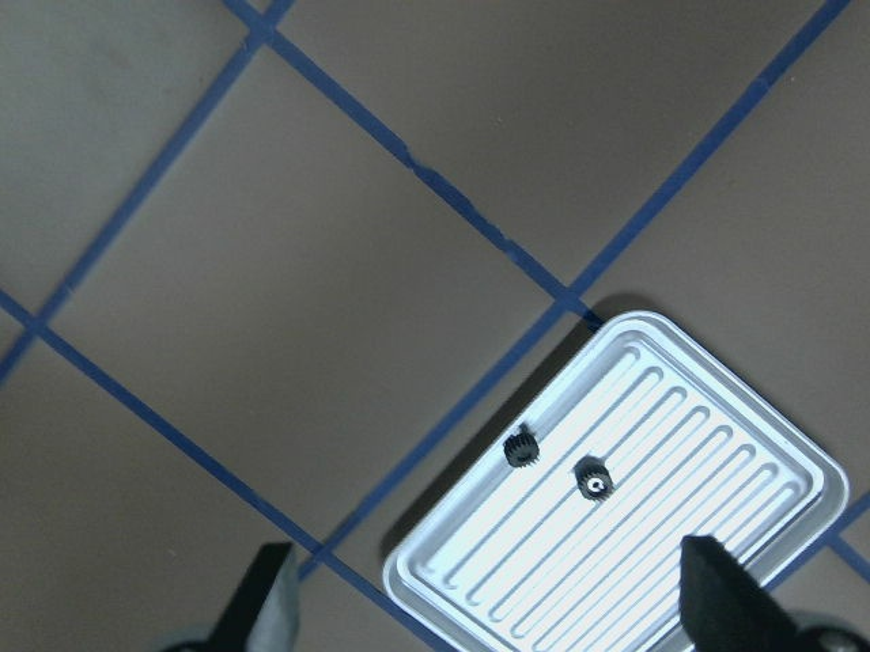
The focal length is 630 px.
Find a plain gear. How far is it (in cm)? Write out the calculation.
Position in the image: (519, 447)
Endpoints: (514, 434), (528, 465)
Size in the image = √((528 − 514)² + (465 − 434)²) = 34 px
Physical size ≈ 2.2 cm
Depth = focal length × physical size ÷ size in the image = 630 × 2.2 ÷ 34 = 40.8 cm
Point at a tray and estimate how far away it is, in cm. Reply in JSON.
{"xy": [708, 461], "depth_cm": 40.6}
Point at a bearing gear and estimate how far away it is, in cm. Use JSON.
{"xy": [593, 478], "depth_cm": 40.6}
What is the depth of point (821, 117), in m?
0.359
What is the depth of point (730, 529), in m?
0.416
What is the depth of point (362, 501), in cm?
42.9
